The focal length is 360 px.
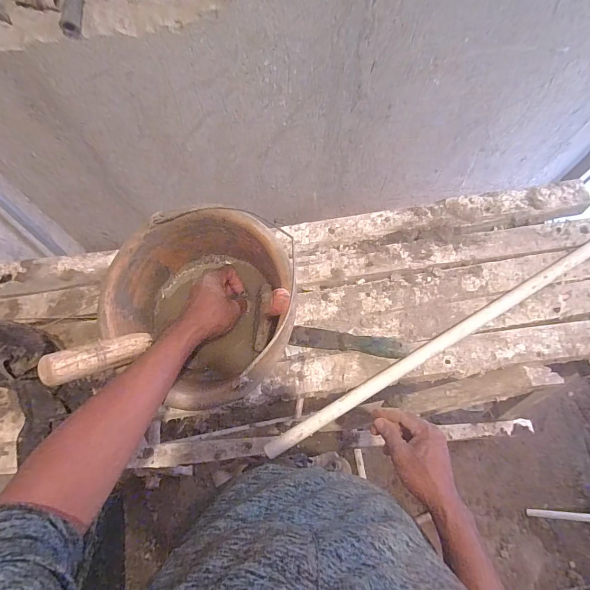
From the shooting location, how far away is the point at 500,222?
26.76 inches

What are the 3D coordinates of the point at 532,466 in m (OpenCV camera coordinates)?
(0.914, 0.658, 1.395)

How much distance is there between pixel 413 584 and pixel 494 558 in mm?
1390

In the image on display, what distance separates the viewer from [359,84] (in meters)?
0.892

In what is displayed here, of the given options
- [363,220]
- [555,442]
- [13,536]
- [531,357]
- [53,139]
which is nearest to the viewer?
[13,536]

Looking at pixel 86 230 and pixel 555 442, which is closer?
pixel 86 230

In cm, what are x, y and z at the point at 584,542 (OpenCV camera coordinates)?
(104.0, 88.8, 130.3)

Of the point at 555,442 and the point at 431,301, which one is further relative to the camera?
the point at 555,442

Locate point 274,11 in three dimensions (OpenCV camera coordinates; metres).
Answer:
(-0.041, -0.555, 0.711)

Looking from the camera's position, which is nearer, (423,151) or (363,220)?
(363,220)

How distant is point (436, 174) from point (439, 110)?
304 mm

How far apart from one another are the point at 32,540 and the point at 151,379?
0.531ft

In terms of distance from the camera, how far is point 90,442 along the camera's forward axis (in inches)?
13.02

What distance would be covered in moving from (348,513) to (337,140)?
0.976 metres

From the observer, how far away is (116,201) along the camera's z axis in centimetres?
112.6

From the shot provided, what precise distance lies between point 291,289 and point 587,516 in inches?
62.83

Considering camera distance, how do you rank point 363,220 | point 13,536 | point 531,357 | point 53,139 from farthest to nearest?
point 53,139, point 363,220, point 531,357, point 13,536

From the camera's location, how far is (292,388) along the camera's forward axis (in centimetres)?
56.7

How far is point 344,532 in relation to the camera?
0.884 ft

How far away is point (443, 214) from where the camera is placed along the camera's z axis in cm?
67.3

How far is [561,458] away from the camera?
1.390 m

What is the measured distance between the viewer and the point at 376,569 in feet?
0.838

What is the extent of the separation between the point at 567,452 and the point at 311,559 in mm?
1611
